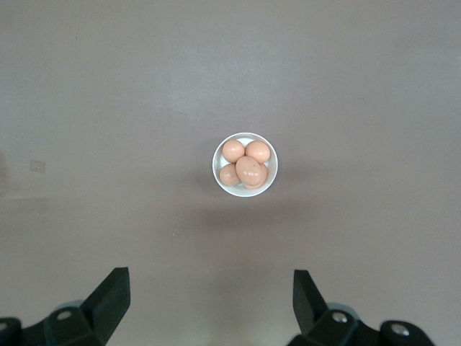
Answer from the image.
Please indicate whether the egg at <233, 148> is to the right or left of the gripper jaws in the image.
right
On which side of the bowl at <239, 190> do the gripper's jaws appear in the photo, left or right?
left
